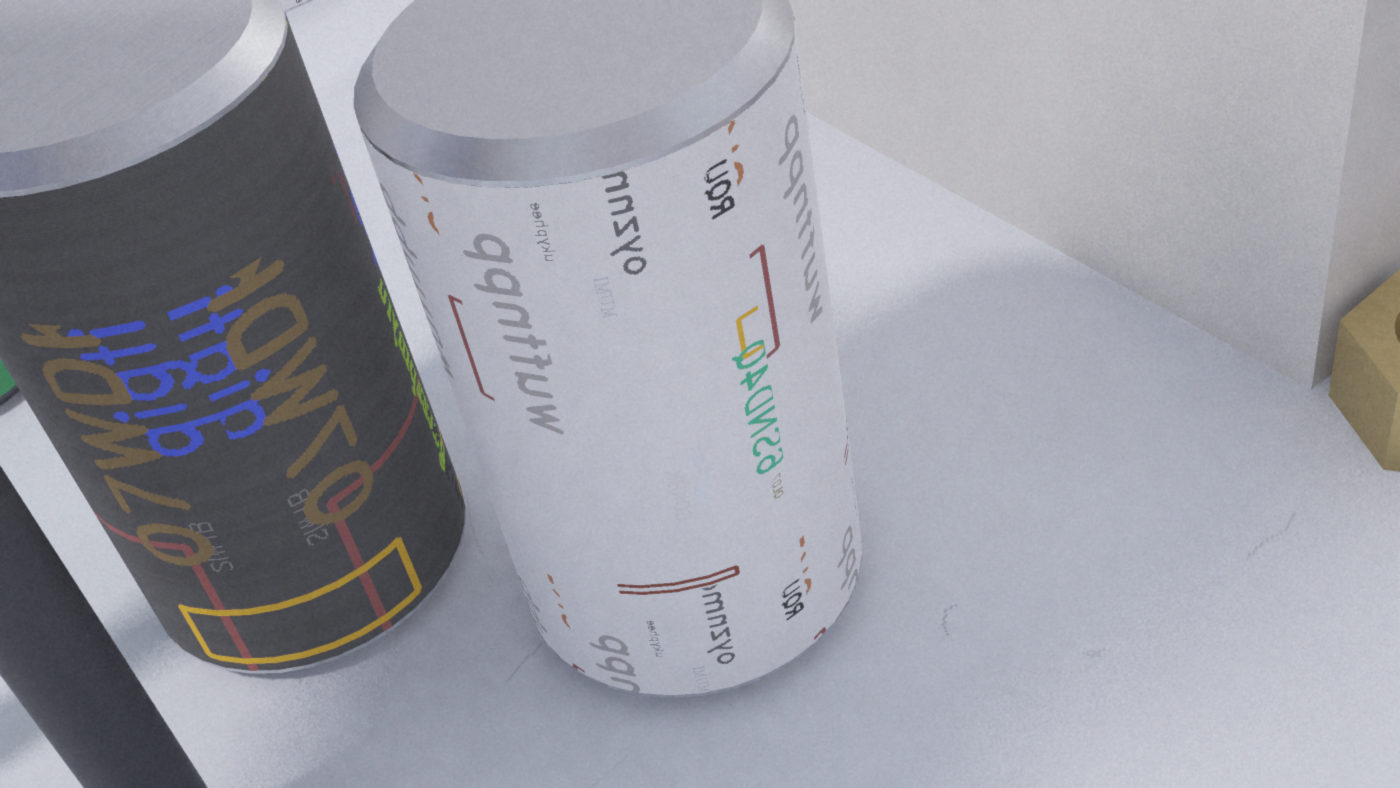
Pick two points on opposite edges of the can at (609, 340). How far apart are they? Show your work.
True size ≈ 6.3 cm
Endpoints: (443, 362), (832, 312)
Size in the image = √((832 - 443)² + (362 - 312)²) = 392 px
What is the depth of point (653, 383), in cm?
23.3
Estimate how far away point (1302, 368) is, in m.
0.320
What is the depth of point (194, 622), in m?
0.297
